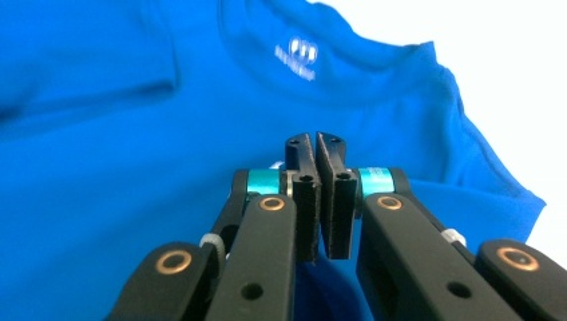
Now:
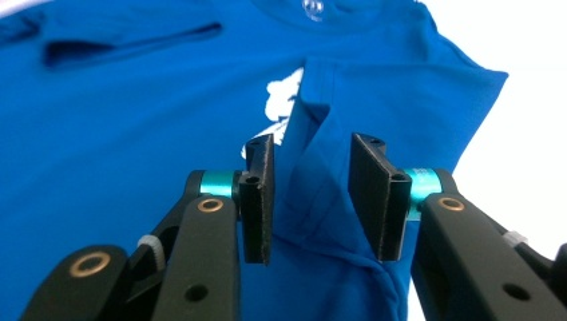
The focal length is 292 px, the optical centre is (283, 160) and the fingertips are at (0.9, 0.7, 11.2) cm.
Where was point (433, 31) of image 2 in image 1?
[459, 117]
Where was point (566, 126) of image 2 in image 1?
out of view
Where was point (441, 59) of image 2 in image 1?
[468, 168]
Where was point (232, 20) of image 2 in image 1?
[192, 72]
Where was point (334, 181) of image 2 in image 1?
out of view
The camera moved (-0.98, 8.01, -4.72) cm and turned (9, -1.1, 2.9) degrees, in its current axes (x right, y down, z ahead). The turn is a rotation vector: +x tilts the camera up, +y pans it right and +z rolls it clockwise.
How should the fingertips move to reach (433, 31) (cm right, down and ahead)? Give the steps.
Same point in image 1: (459, 117)
Lens distortion: small
Corrected for the turn = (459, 117) rotated by (-9, 1.1, -2.9) degrees = (463, 154)
Shift in y = 154 - 31 = 123 px
Pixels from centre = 154 - 160 = -6 px
Depth = (focal length × move down - pixels from centre × move ahead) / shift = (292 × 8.01 - (-6) × (-4.72)) / 123 = (2338.92 - 28.32) / 123 = 2310.6 / 123 = 18.8 cm
Right of the camera = (x - centre x) × depth / focal length = (433 - 283) × 18.8 / 292 = 9.7 cm
Down from the camera = (y - centre y) × depth / focal length = (31 - 160) × 18.8 / 292 = -8.3 cm
From the fingertips = (right, down, depth) - fingertips = (9.7, -8.3, 18.8) - (0.9, 0.7, 11.2) = (8.8, -9.0, 7.6) cm
Between the fingers? no
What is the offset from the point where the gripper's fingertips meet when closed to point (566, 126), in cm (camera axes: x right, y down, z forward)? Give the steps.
Same point in image 1: out of view, so can't triangulate
Depth by eye ≈ 15.7 cm
Right of the camera ≈ 15.4 cm
Down from the camera ≈ -1.8 cm
From the fingertips = (right, down, depth) - fingertips = (15.4, -1.8, 15.7) - (0.9, 0.7, 11.2) = (14.5, -2.5, 4.5) cm
Between the fingers? no
